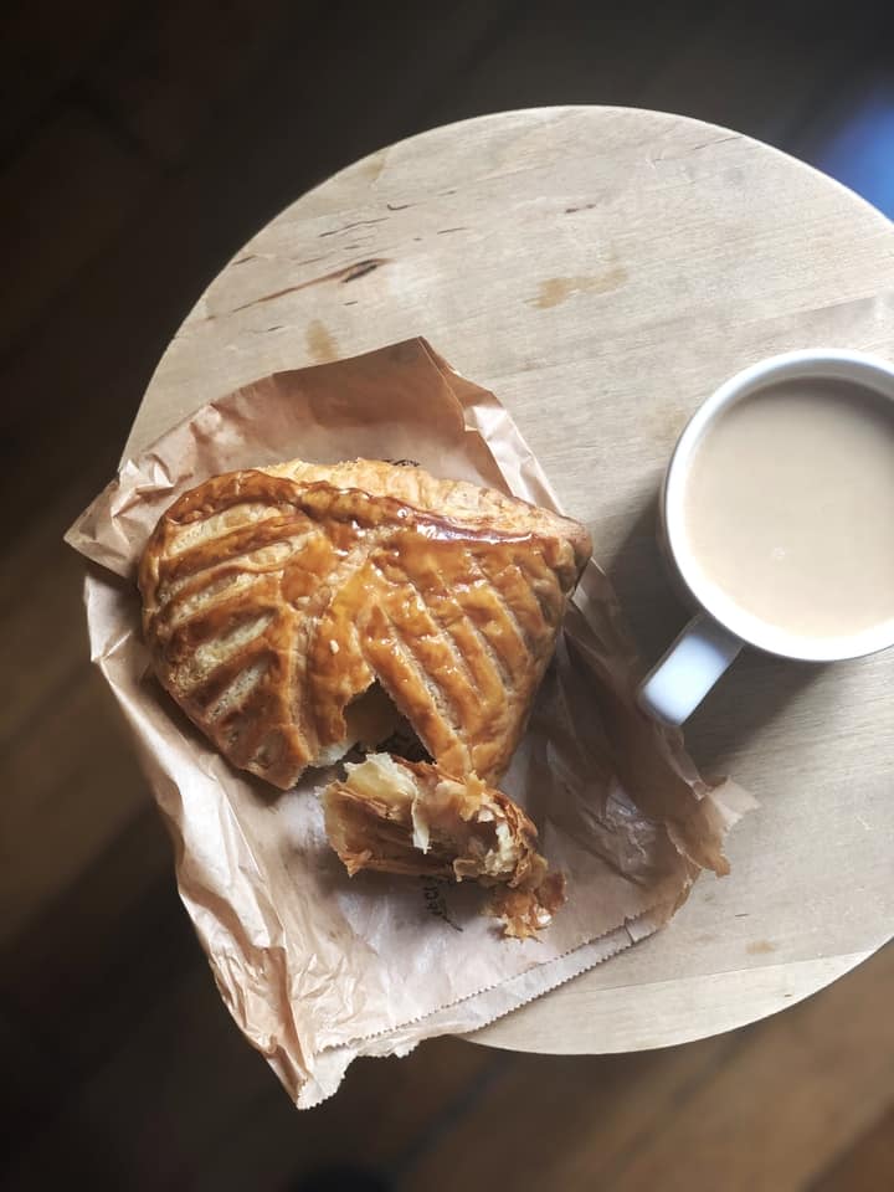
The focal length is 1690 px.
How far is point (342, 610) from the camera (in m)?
0.516
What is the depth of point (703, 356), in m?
0.549
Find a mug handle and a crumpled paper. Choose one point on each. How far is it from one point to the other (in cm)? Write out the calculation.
Mug handle: pixel (688, 671), depth ≈ 49.0 cm
Crumpled paper: pixel (278, 848), depth ≈ 54.1 cm
Gap across the image ≈ 13.7 cm
Depth gap = 54.1 - 49.0 = 5.1 cm
Straight-line distance = √(gap across the image² + depth gap²) = √(13.7² + 5.1²) = 14.6 cm
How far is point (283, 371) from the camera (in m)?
0.532
